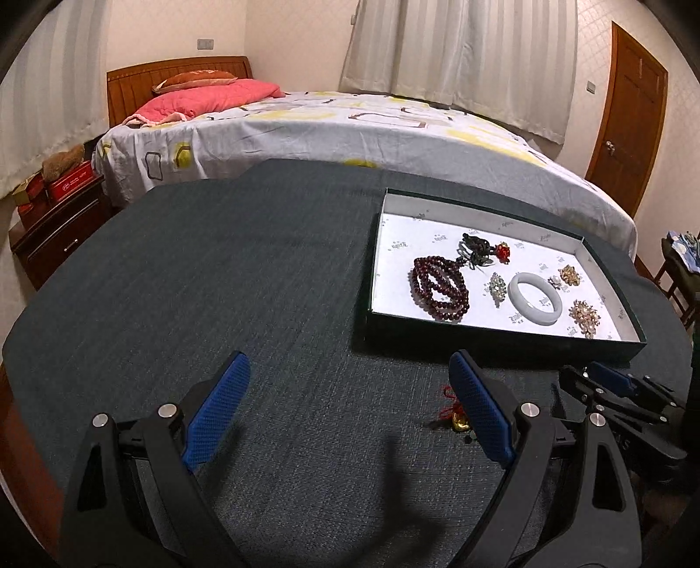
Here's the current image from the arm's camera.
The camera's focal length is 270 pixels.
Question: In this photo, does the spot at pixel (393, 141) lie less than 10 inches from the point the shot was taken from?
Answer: No

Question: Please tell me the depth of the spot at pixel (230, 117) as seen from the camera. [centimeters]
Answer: 67.4 centimeters

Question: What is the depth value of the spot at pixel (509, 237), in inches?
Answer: 12.9 inches

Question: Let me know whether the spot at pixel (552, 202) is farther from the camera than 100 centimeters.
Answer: No

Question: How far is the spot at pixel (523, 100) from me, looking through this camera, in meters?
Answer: 1.235 meters

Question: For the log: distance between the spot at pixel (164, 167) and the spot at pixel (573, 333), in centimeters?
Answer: 105.5 centimeters

